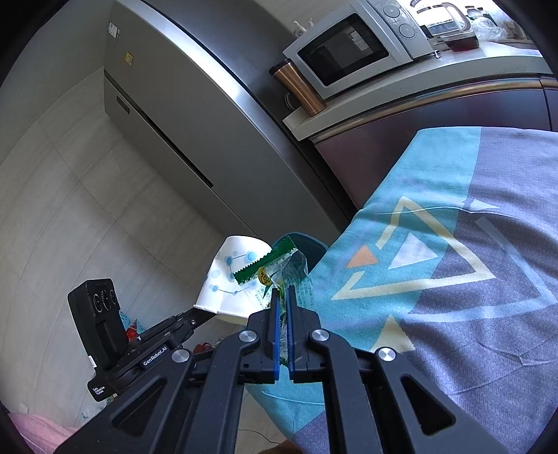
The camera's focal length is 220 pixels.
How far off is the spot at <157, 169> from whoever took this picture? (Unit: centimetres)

About 114.8 cm.

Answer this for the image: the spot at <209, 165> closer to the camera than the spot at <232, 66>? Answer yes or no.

No.

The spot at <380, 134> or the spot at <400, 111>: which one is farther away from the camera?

The spot at <380, 134>.

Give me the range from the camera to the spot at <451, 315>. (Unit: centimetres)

About 11.1 cm.

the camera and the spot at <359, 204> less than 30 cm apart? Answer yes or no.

No.

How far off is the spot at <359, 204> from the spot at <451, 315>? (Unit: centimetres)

About 65.4 cm.

